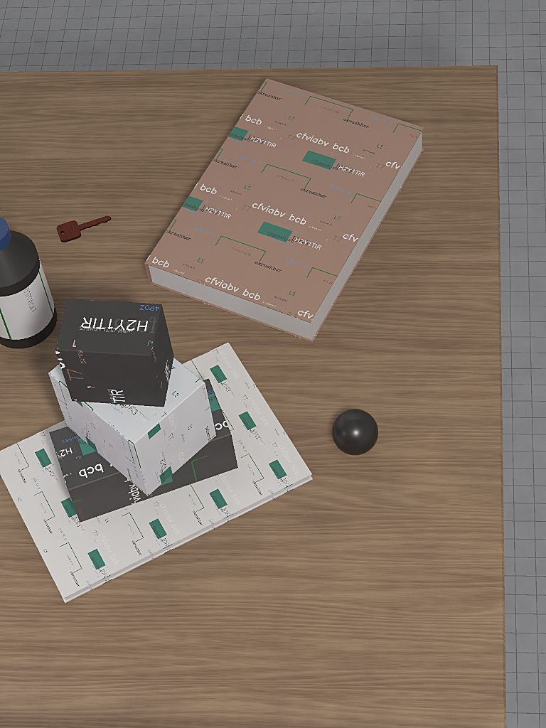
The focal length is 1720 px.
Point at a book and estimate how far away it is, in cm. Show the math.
Location: (286, 209)
Opposite edges: (211, 162), (365, 251)
Size in the image = √((365 − 211)² + (251 − 162)²) = 178 px
Real size ≈ 17.4 cm
Distance from the camera = focal length × real size ÷ size in the image = 1720 × 17.4 ÷ 178 = 168.1 cm
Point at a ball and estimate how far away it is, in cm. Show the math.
Location: (355, 431)
Opposite edges: (338, 416), (371, 448)
Size in the image = √((371 − 338)² + (448 − 416)²) = 46 px
Real size ≈ 3.9 cm
Distance from the camera = focal length × real size ÷ size in the image = 1720 × 3.9 ÷ 46 = 145.8 cm
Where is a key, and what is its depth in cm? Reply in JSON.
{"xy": [75, 229], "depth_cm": 164.1}
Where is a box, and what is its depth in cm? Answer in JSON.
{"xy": [115, 352], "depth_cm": 129.2}
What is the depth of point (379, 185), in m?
1.603
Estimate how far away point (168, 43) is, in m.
3.007
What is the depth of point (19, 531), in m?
1.464
